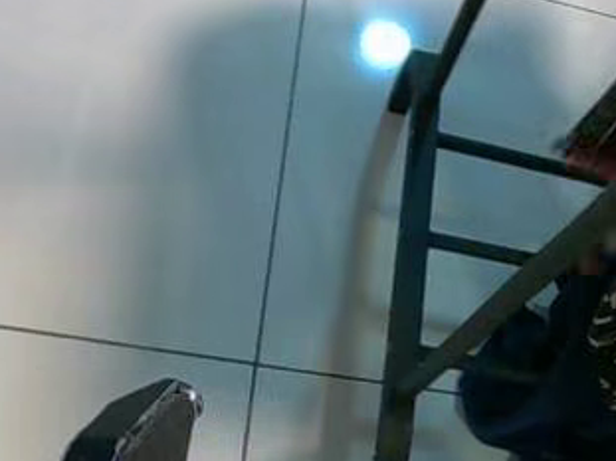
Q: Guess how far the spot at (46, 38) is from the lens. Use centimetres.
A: The spot at (46, 38) lies at roughly 79.6 cm from the camera.
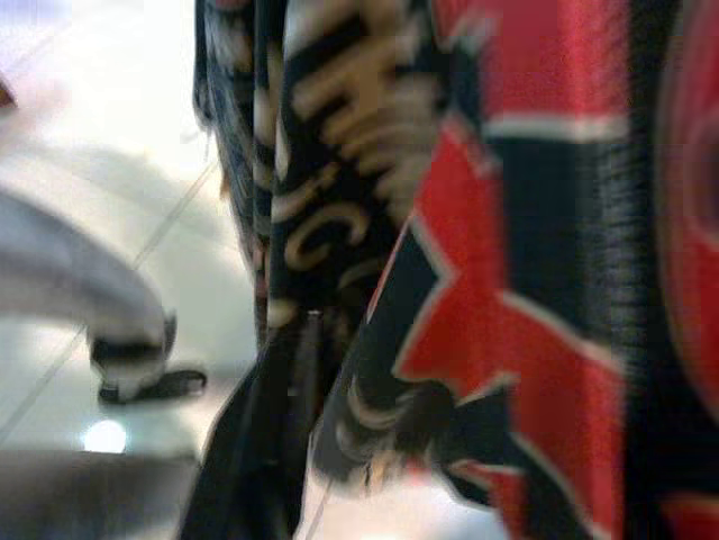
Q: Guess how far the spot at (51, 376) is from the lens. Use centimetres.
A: The spot at (51, 376) lies at roughly 76.2 cm from the camera.
